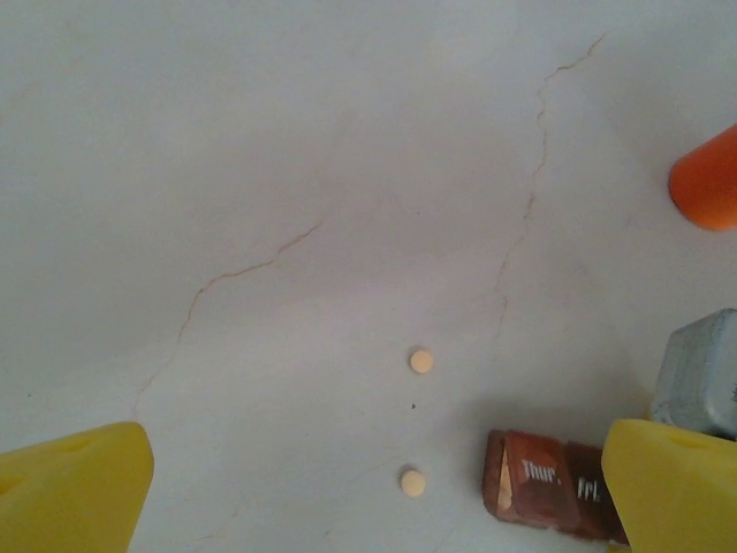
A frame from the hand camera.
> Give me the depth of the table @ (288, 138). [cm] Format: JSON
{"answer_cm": 25.0}
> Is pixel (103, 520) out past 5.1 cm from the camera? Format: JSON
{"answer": true}
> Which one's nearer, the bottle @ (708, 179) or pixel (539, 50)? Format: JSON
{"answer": "bottle @ (708, 179)"}
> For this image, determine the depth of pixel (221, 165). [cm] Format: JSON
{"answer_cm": 24.2}
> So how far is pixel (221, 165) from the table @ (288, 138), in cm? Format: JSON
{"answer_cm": 3.9}
